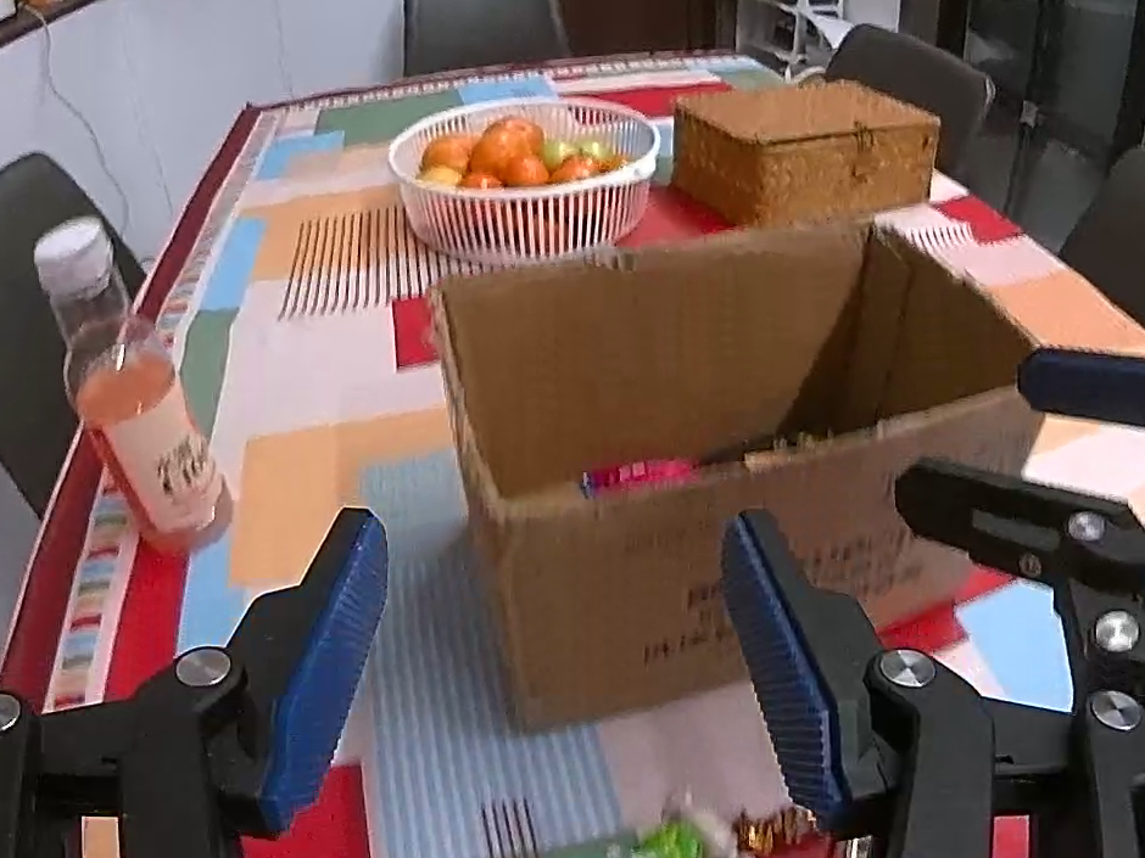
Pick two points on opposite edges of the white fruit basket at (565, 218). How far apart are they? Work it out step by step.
Physical size ≈ 21.5 cm
Edge pixels: (400, 187), (651, 176)
Size in the image = √((651 − 400)² + (187 − 176)²) = 251 px
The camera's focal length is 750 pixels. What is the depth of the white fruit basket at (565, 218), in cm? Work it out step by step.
Depth = focal length × physical size / size in the image = 750 × 21.5 / 251 = 64.2 cm
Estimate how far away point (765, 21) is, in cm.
221.7
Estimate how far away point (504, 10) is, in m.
1.663
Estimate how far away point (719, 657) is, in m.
0.290
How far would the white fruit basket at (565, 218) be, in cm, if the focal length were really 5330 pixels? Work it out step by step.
Depth = focal length × physical size / size in the image = 5330 × 21.5 / 251 = 456.6 cm
